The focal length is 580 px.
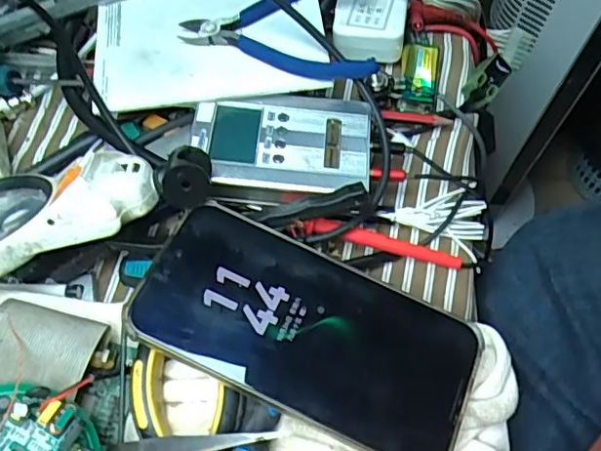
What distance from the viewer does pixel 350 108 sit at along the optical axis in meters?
0.34

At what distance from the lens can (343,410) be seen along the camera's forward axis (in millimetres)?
265

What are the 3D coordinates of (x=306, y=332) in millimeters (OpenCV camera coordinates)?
(3, 51, 279)

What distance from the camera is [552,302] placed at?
0.35m

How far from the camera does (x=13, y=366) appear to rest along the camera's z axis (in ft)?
0.88

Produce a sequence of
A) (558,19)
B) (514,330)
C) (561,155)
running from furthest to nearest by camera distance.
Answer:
(561,155) > (558,19) > (514,330)

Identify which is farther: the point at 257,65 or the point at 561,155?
the point at 561,155

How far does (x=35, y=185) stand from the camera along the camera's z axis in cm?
32.2

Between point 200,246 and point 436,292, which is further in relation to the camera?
point 436,292

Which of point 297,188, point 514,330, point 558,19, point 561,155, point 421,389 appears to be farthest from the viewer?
point 561,155

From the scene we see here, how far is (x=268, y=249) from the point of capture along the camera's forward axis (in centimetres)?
29.5

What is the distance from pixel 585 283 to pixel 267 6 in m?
0.25

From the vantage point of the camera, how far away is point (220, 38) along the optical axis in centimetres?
34.5

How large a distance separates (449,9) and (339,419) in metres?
0.28

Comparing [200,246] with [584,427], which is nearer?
[200,246]

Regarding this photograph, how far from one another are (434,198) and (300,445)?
163 mm

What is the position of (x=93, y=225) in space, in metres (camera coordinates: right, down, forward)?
(-0.098, 0.000, 0.275)

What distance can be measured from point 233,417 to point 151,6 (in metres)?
0.26

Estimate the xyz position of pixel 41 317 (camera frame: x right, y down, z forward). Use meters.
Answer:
(-0.123, 0.044, 0.276)

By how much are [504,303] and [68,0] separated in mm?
340

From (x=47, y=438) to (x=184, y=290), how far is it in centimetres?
8.7

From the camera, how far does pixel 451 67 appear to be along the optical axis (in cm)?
41.1

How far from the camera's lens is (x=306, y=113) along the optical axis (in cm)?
34.1
